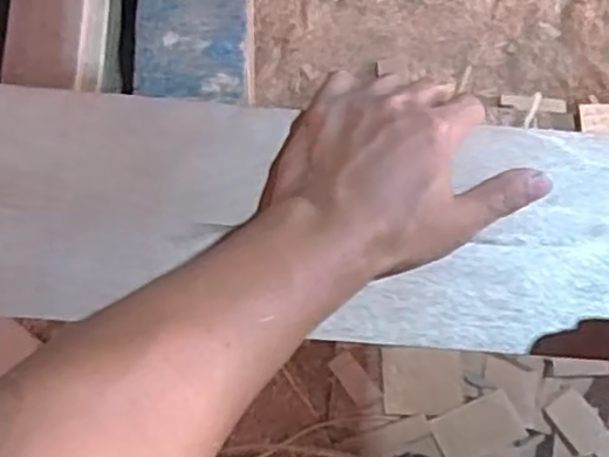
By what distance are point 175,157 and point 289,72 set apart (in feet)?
2.829

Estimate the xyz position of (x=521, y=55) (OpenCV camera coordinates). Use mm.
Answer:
(361, -287, 1272)

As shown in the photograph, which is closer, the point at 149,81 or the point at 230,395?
the point at 230,395

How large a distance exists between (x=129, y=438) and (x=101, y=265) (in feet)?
0.600

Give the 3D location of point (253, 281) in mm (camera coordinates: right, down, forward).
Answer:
(-23, 24, 352)

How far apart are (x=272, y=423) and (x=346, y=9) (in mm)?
673

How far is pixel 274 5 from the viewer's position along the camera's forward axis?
1.265 metres

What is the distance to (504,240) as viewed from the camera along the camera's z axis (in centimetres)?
45.9

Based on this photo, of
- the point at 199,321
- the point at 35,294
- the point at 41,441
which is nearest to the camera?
the point at 41,441

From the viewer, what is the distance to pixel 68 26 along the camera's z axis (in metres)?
1.065

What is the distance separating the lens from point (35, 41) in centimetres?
106.1

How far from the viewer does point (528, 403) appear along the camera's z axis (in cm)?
119.0

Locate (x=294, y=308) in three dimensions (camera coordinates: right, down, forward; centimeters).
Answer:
(-0.5, 3.7, 36.3)

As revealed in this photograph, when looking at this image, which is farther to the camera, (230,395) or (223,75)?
(223,75)

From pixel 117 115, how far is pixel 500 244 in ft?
0.774

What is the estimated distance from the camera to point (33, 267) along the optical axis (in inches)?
17.38

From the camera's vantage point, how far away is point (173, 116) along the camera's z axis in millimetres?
446

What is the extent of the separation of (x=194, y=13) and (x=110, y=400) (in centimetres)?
33.0

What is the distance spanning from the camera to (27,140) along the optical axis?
447 mm

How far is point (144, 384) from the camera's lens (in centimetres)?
29.0

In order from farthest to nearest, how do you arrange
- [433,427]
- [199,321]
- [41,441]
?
[433,427], [199,321], [41,441]

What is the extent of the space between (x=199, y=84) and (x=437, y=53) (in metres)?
0.834

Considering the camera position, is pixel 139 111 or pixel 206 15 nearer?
pixel 139 111
